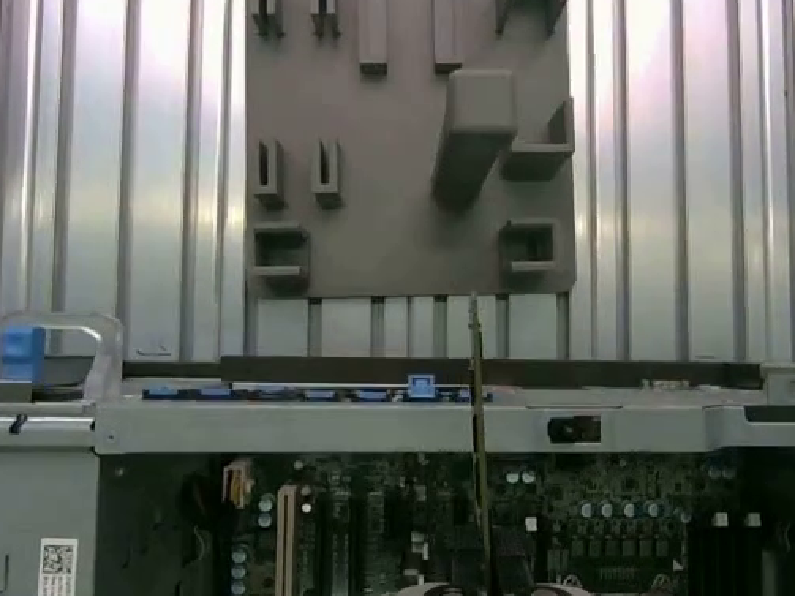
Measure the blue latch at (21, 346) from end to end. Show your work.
Real size ≈ 2.0 cm
Edge pixels: (20, 381), (23, 326)
Size in the image = √((23 − 20)² + (381 − 326)²) = 55 px
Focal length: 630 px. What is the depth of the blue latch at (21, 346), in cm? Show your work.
Distance = focal length × real size / size in the image = 630 × 2.0 / 55 = 22.9 cm
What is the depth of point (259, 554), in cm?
36.5
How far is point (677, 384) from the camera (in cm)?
37.7
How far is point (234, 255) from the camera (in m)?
0.394
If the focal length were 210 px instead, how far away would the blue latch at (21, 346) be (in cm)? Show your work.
Distance = focal length × real size / size in the image = 210 × 2.0 / 55 = 7.6 cm
